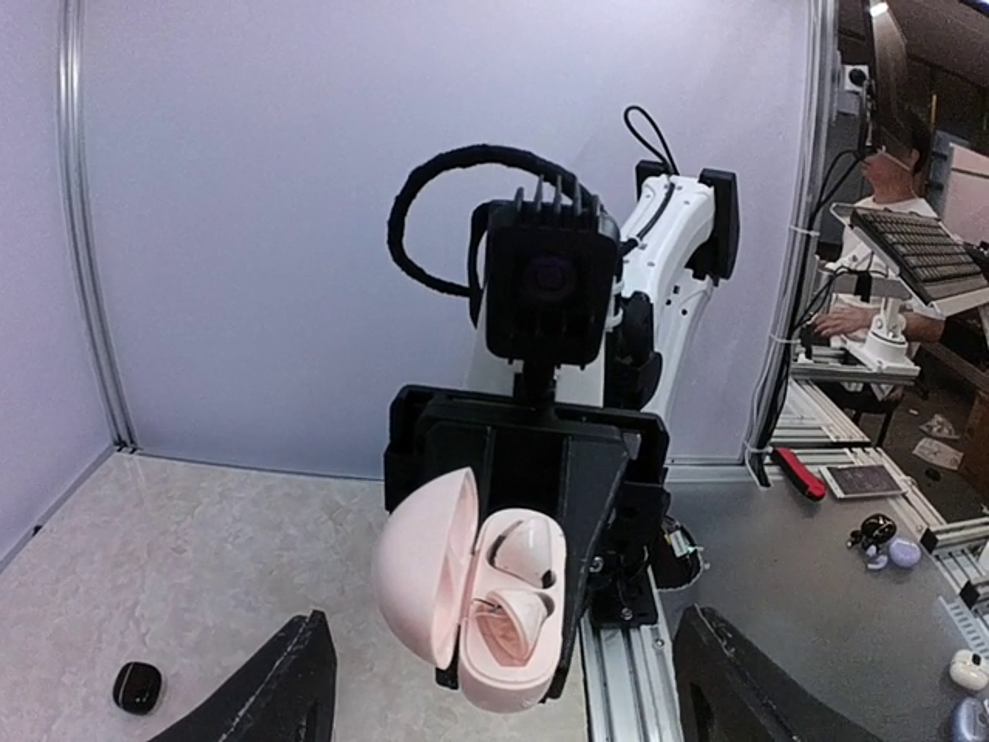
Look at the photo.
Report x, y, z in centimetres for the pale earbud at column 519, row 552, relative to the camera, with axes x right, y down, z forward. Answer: (0.5, 4.0, 11.6)
